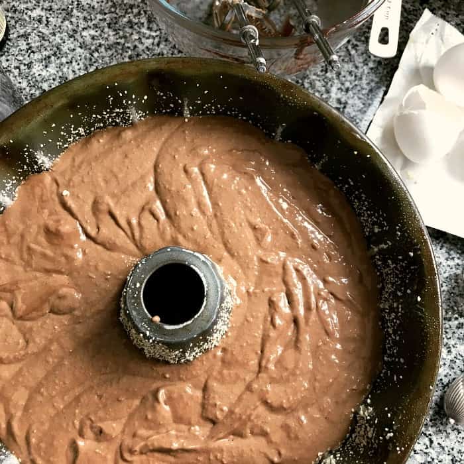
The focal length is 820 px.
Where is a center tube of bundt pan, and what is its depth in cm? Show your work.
Location: (175, 305)
Opposite edges: (174, 362), (177, 246)
Apparent span = √((177 − 174)² + (362 − 246)²) = 116 px
Physical span ≈ 6.4 cm
Depth = focal length × physical span ÷ apparent span = 820 × 6.4 ÷ 116 = 45.2 cm
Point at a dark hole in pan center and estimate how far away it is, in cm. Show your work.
Location: (174, 293)
Opposite edges: (152, 316), (196, 271)
Apparent span = √((196 − 152)² + (316 − 271)²) = 63 px
Physical span ≈ 3.6 cm
Depth = focal length × physical span ÷ apparent span = 820 × 3.6 ÷ 63 = 46.9 cm
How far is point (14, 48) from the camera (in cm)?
56.1
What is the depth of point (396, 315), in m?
0.474
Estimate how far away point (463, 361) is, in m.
0.531
